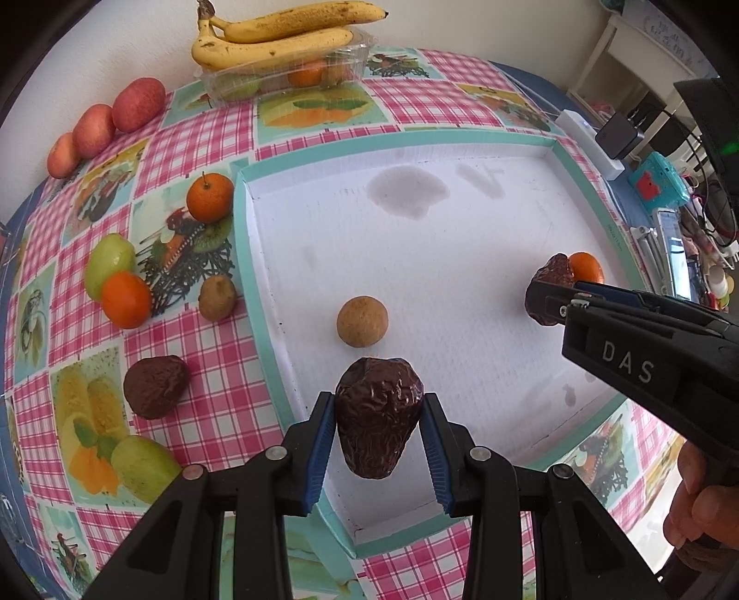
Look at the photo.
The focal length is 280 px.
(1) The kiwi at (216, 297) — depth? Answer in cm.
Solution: 13.9 cm
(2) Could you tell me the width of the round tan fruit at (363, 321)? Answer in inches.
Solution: 1.0 in
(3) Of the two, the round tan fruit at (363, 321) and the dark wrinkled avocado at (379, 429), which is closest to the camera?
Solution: the dark wrinkled avocado
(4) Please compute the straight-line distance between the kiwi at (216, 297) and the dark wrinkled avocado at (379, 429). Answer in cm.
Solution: 11.0 cm
